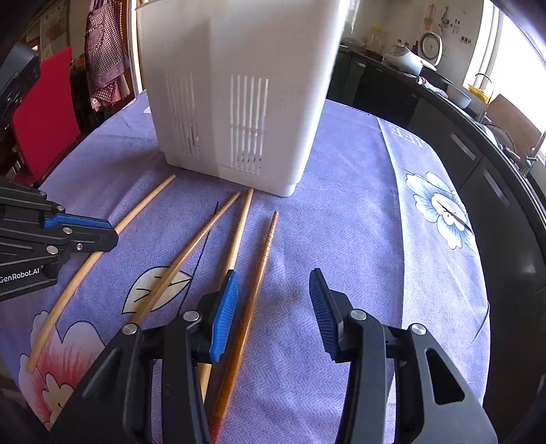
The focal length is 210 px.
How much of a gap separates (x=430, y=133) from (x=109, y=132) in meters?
0.926

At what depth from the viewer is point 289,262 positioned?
0.142 m

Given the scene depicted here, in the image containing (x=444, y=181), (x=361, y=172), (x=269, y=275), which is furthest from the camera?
(x=444, y=181)

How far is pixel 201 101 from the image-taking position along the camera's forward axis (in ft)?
0.390

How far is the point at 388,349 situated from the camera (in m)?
0.063

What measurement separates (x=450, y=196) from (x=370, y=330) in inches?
11.13

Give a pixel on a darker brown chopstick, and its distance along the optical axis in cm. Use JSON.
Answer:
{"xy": [264, 252], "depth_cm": 14.0}

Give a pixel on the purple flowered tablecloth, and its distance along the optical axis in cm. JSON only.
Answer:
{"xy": [358, 239], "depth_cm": 15.9}

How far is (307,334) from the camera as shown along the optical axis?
0.371ft

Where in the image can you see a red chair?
(44, 115)

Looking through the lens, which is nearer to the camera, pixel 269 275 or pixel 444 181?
pixel 269 275

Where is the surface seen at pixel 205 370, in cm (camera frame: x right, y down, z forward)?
(-3.6, 7.9, 9.1)

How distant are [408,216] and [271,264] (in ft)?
0.497

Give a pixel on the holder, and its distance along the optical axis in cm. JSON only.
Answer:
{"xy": [238, 85], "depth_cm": 10.4}

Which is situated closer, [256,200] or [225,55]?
[225,55]

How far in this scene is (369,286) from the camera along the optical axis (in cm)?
13.6

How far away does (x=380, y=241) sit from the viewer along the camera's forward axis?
0.524ft

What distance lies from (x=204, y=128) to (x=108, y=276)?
13.0 cm

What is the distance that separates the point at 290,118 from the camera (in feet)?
0.372

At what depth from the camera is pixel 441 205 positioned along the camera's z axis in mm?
205

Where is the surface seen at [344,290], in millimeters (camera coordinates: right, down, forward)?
(50, 44, 133)
